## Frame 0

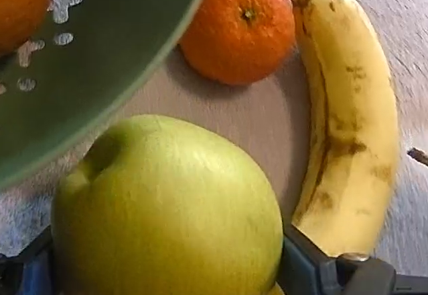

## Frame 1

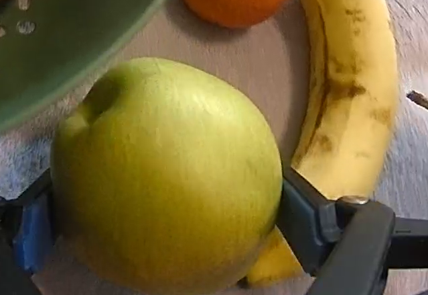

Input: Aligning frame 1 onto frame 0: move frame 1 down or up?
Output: Down.
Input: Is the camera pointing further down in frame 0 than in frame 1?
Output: No.
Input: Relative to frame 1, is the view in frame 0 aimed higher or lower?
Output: Higher.
